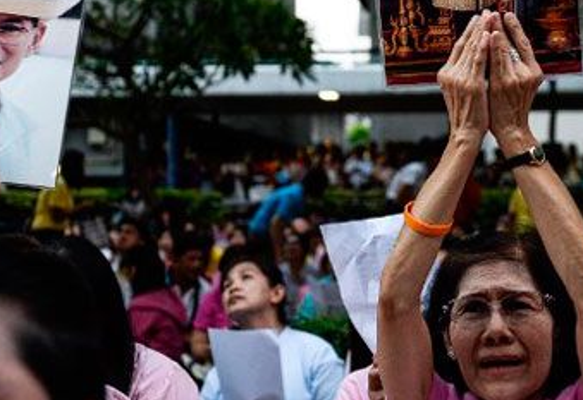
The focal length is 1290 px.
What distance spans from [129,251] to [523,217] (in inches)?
106

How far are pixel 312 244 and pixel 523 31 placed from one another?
10230 millimetres

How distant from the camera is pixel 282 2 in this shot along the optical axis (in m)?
22.4

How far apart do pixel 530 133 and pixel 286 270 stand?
335 inches

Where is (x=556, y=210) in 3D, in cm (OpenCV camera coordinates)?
(62, 3, 300)

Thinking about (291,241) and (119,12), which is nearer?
(291,241)

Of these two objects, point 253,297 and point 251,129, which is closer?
point 253,297

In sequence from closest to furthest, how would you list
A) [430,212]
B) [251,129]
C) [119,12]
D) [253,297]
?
[430,212]
[253,297]
[119,12]
[251,129]

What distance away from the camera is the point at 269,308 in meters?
6.29

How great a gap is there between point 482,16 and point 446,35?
0.19 metres

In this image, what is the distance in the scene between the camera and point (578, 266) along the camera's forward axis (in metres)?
2.97

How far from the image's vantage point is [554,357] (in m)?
3.34

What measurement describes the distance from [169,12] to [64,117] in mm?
17999

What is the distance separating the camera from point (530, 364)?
10.6 feet

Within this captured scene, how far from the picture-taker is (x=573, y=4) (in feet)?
11.2

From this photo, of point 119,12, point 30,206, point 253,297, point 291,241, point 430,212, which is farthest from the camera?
point 119,12

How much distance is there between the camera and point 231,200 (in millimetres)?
26542

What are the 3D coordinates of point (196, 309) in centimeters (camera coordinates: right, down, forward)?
(-64, 75, 892)

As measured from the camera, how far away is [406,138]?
129ft

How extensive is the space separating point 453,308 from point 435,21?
2.59 feet

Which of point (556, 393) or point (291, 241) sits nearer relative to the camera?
point (556, 393)

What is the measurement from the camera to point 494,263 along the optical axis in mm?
3349

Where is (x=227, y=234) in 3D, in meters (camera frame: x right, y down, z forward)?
(-0.80, 0.43, 16.34)
